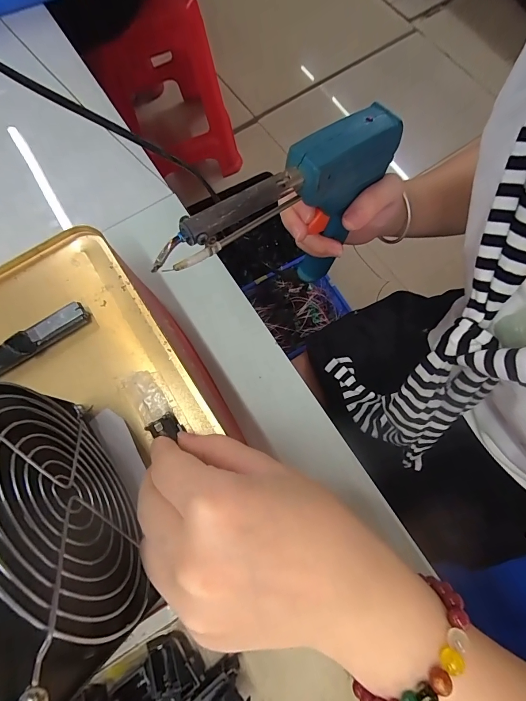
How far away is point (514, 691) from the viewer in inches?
6.49

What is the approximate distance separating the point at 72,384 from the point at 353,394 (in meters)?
0.290

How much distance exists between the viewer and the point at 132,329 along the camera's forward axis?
233mm

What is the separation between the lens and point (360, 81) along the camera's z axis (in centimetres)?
152.2

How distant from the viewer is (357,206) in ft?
0.829

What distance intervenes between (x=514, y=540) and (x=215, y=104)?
4.083ft

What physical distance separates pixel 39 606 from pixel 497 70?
2.366 meters

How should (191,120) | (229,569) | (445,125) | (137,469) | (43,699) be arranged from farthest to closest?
(445,125), (191,120), (137,469), (229,569), (43,699)

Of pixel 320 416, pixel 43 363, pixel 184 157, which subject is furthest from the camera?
pixel 184 157

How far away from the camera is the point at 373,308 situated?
0.513 m

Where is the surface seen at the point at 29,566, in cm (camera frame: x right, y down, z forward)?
(-7.7, 7.1, 11.5)

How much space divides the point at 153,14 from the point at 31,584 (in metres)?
1.084

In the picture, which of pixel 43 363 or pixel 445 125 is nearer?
pixel 43 363

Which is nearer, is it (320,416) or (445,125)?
(320,416)

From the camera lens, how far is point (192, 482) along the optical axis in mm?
139

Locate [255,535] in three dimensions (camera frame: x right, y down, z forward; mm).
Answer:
(-3, 69, 130)

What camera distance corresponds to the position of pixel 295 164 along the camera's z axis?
0.206 metres

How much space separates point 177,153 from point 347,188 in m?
1.029

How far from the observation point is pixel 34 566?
115 millimetres

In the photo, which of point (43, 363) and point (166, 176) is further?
point (166, 176)

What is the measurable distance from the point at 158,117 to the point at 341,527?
1626 millimetres

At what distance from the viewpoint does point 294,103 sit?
1367mm

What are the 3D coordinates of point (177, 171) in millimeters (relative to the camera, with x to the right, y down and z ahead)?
(-287, -602, 1172)
